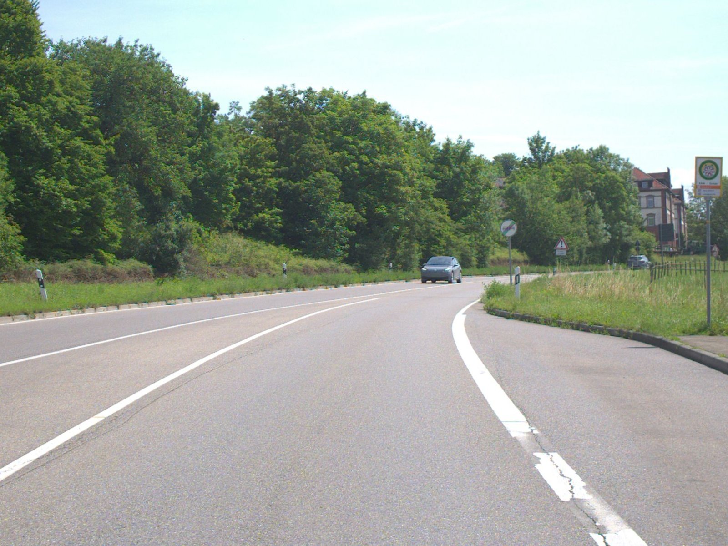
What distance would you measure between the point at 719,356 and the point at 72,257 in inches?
1727

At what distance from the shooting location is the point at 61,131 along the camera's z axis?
61.1 m

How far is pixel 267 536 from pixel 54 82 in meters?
53.7

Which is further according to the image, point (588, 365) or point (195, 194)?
point (195, 194)

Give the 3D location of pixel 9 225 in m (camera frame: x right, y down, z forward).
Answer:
(-11.36, -1.49, 49.74)

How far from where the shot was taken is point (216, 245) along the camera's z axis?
74.4m

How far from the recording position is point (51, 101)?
60193 mm

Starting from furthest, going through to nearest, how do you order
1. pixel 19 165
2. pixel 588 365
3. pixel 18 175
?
pixel 19 165 > pixel 18 175 > pixel 588 365

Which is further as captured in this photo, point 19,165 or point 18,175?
point 19,165

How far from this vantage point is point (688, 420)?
48.0 feet

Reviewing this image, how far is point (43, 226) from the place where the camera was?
5992 cm

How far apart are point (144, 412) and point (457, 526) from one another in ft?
22.3

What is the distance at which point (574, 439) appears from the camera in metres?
13.1

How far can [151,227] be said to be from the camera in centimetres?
7030

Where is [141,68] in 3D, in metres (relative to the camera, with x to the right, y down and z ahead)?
(-9.59, -8.75, 66.92)

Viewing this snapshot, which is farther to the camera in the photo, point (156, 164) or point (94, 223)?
point (156, 164)

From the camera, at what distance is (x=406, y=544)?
842 cm

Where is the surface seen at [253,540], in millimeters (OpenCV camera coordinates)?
(-597, 1430, 8392)

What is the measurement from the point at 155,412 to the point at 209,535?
6765 mm

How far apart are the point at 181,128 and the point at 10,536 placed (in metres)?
62.7

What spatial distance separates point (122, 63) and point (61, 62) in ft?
20.2

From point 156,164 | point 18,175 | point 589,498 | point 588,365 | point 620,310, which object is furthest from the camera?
point 156,164

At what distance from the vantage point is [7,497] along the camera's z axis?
32.3 ft
